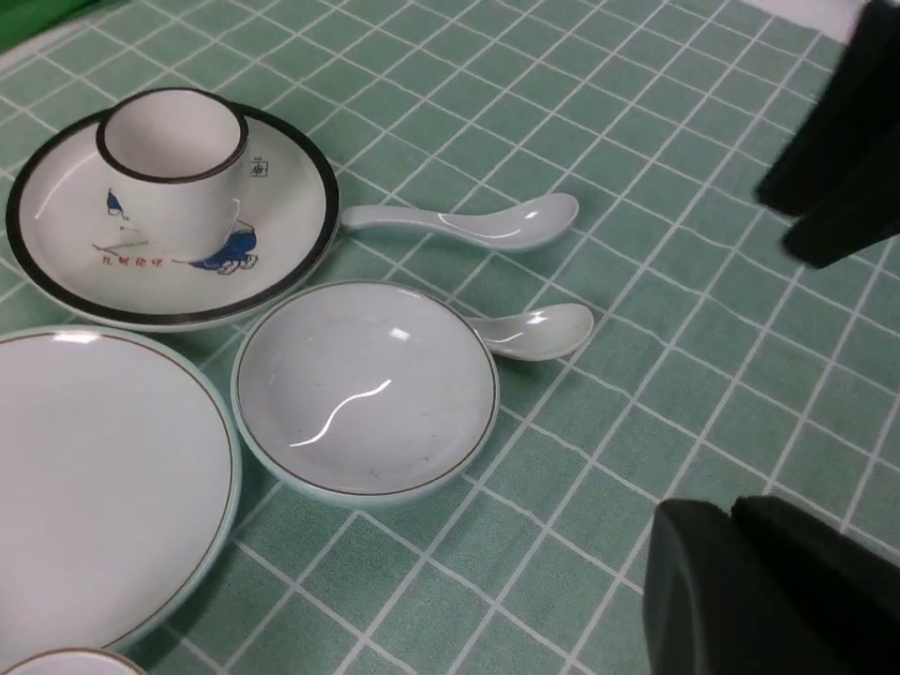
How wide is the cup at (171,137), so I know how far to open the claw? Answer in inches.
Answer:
2.6 inches
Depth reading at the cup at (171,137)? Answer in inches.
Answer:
18.0 inches
